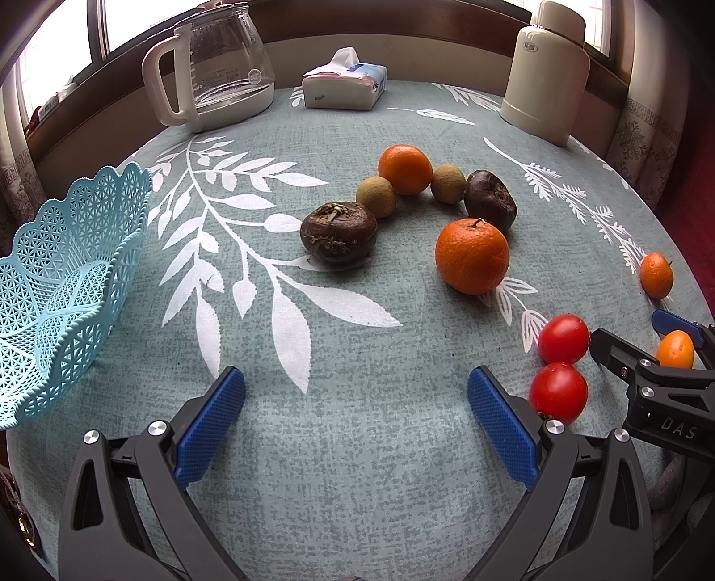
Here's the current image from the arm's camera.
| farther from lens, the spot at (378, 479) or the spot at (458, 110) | the spot at (458, 110) |
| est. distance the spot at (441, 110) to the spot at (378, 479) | 40.2 centimetres |
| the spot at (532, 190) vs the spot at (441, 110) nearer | the spot at (532, 190) |
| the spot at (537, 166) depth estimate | 22.3 centimetres |
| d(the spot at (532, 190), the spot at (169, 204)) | 31.4 centimetres |
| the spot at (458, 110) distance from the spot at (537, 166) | 16.4 centimetres |
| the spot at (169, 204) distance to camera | 18.4 centimetres |
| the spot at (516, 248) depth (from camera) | 15.5 centimetres |
